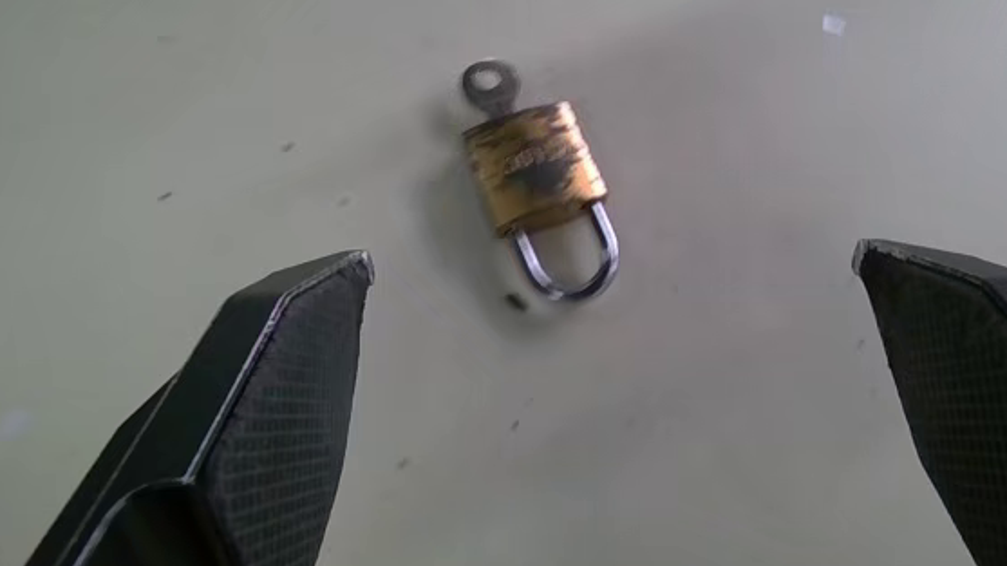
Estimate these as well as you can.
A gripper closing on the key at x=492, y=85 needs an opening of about 1.2 cm.
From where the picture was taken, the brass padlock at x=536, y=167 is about 13.8 cm away.
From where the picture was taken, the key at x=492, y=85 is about 15.1 cm away.
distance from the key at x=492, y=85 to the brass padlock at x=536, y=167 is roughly 2.4 cm
